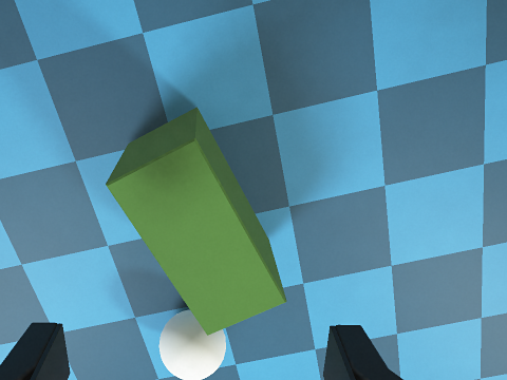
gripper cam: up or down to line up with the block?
up
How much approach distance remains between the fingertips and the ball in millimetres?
75
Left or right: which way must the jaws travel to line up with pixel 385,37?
right
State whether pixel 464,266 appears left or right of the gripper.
right
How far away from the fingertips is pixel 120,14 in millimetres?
154
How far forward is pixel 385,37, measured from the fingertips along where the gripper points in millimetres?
112
